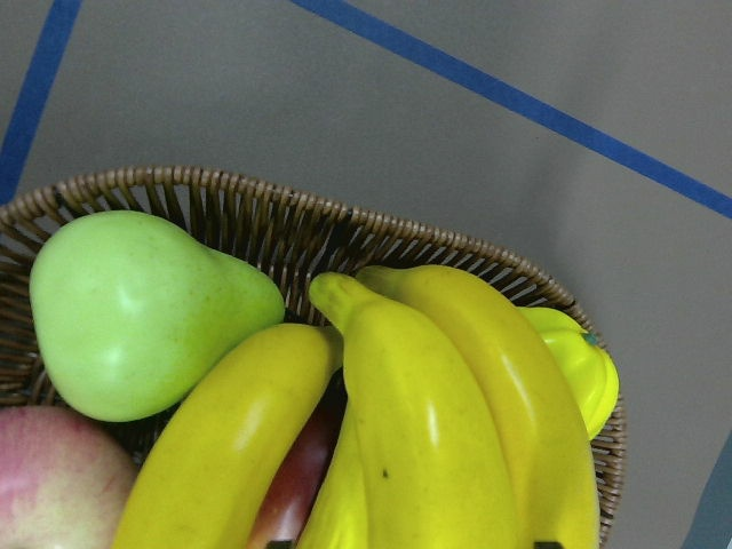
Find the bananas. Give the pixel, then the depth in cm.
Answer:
[423, 423], 13.2 cm

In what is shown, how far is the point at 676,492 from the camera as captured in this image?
0.318 m

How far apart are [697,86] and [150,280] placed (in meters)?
0.280

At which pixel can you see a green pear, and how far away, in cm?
[137, 310], 15.9 cm

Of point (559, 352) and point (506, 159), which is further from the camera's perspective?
point (506, 159)

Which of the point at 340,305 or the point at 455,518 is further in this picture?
the point at 340,305

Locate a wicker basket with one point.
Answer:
[286,219]

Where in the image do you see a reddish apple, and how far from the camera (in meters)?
(57, 479), 0.167 meters

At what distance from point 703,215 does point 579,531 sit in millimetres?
225

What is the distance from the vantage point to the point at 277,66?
229mm

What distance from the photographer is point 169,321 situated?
0.163 meters

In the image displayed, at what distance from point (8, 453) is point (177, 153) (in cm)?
12.8

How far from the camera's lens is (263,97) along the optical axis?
9.06 inches

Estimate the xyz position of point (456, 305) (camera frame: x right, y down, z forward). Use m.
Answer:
(0.029, 0.011, 0.171)

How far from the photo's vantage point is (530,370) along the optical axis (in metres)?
0.157

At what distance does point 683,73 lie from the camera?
0.269 metres

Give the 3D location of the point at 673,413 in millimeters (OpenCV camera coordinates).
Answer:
(179, 82, 307)

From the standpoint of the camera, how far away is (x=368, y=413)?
5.50 inches

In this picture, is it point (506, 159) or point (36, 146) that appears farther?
point (506, 159)

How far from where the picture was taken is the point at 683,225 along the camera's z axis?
0.285m

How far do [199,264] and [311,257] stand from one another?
0.061 m
